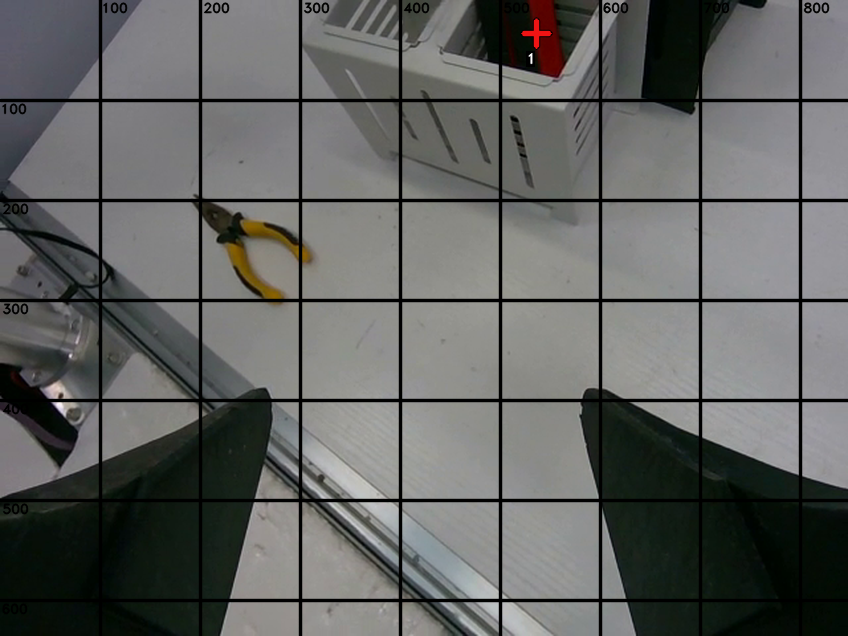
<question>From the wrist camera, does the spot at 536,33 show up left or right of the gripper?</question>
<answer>right</answer>
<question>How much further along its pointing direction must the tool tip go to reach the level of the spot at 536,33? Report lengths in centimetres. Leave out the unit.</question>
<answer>23.6</answer>
